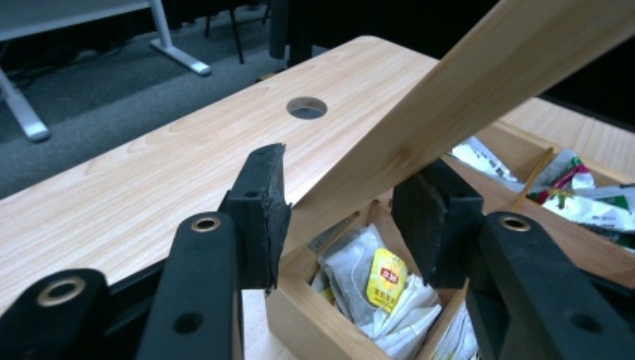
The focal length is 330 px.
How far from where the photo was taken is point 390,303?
0.181 metres

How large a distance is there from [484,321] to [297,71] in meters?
0.440

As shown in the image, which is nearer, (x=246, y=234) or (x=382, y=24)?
(x=246, y=234)

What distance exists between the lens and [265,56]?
6.156ft

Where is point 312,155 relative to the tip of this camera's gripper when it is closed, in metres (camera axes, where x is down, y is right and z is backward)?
(-0.028, -0.015, -0.226)

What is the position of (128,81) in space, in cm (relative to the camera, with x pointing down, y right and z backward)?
(-49.2, -94.8, -161.5)

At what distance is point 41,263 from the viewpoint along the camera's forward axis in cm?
23.5

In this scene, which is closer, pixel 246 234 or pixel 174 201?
pixel 246 234

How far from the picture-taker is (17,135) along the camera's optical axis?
1.291m

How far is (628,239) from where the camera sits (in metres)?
0.200

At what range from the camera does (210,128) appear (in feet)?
1.178

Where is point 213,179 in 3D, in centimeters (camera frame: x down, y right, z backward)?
(-0.1, -9.8, -30.5)

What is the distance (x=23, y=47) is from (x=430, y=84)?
83.95 inches

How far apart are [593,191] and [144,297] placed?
0.282 metres

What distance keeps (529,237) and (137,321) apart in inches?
3.23

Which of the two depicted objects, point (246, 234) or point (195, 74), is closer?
point (246, 234)

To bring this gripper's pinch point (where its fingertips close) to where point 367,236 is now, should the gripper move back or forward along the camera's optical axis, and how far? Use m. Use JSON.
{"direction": "forward", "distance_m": 0.079}

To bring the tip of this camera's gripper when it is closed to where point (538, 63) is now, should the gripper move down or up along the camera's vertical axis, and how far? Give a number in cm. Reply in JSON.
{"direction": "up", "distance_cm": 2.1}

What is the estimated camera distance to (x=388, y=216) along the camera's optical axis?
0.195 m

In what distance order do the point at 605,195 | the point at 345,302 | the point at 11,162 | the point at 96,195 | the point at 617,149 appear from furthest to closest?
the point at 11,162 > the point at 617,149 > the point at 96,195 > the point at 605,195 > the point at 345,302

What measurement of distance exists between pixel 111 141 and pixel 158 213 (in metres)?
1.250

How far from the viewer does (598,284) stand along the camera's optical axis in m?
0.063

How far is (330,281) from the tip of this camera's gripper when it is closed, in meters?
0.083

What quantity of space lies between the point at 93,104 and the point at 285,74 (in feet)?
4.674

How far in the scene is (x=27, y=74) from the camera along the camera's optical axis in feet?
5.127

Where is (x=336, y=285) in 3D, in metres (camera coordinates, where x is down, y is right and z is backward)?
(0.057, 0.010, -0.176)

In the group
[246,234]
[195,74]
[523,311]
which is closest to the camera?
[523,311]
